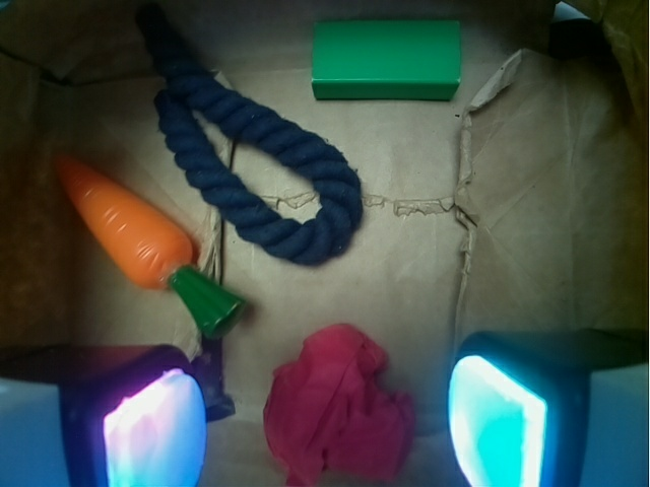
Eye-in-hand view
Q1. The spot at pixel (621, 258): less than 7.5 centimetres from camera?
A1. Nope

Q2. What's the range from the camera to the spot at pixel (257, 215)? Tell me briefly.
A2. That's 13.2 centimetres.

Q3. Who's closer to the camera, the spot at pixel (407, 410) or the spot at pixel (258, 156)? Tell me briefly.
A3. The spot at pixel (407, 410) is closer to the camera.

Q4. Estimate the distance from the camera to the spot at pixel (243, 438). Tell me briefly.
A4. 14.5 centimetres or so.

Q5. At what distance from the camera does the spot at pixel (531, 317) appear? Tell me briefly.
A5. About 13.6 centimetres.

